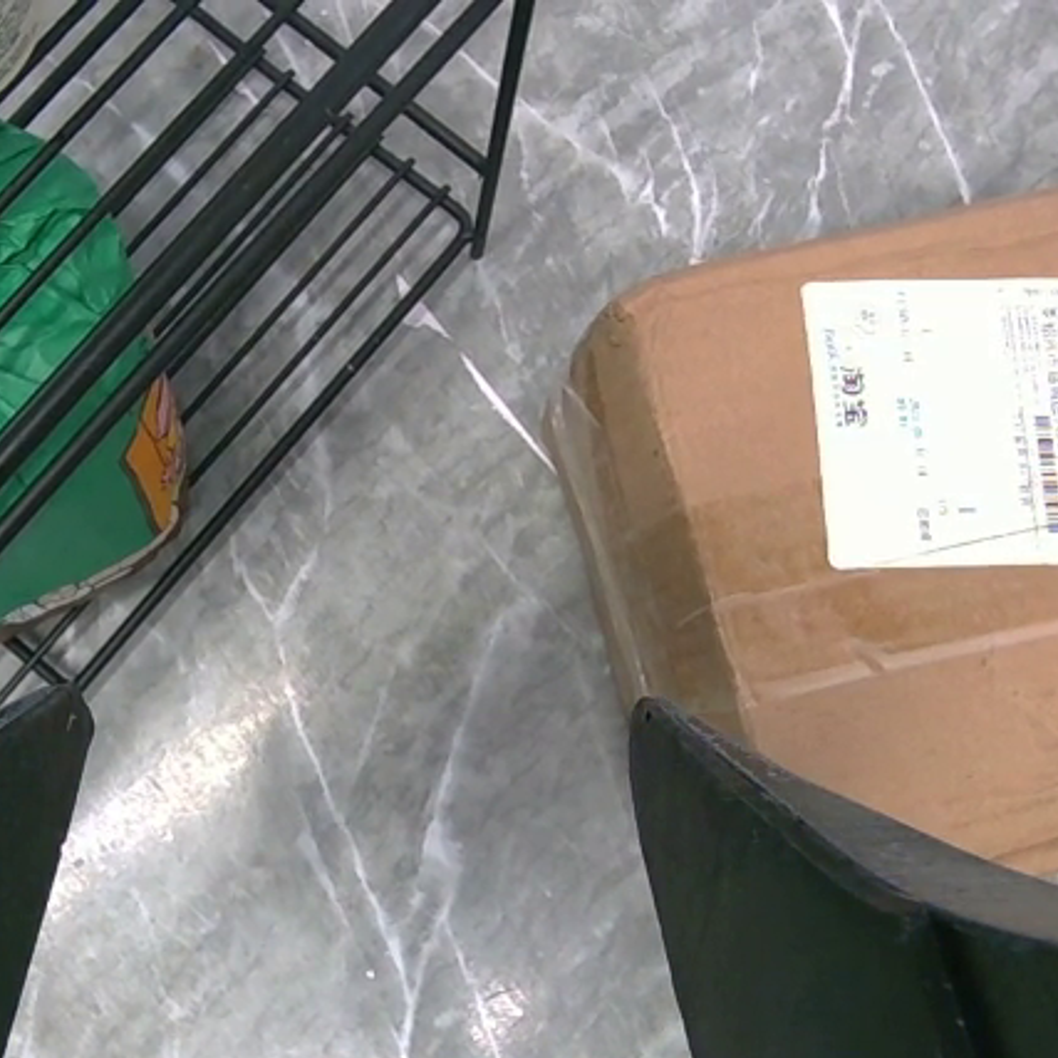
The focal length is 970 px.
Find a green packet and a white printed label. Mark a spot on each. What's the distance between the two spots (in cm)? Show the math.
Green packet: at (110, 514), depth ≈ 26.1 cm
White printed label: at (1002, 419), depth ≈ 24.3 cm
Difference in the image plane ≈ 23.2 cm
Depth difference = 26.1 − 24.3 = 1.8 cm
Total distance = √(difference in the image plane² + depth difference²) = √(23.2² + 1.8²) = 23.3 cm
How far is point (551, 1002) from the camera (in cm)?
32.2
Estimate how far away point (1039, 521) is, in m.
0.240
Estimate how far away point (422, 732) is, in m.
0.331
